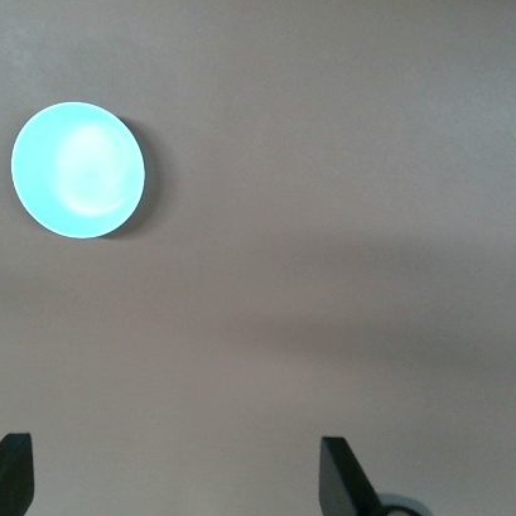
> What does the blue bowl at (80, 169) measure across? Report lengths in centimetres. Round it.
12 centimetres
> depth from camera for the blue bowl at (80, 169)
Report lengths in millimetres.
470 millimetres
